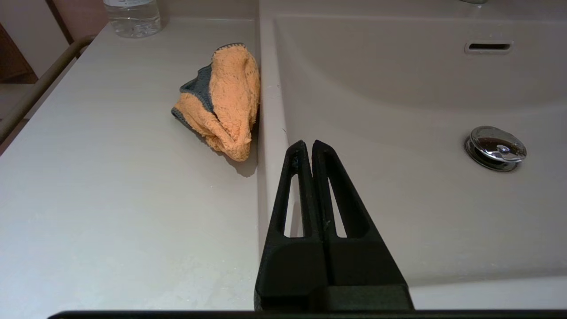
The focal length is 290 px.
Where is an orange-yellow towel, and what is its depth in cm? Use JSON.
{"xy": [221, 100], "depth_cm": 22.1}
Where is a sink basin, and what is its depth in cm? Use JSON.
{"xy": [398, 98], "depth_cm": 38.3}
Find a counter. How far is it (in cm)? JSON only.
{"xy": [110, 177], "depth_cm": 24.3}
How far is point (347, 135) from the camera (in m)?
0.333
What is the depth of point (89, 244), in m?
0.201
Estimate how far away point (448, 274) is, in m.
0.225
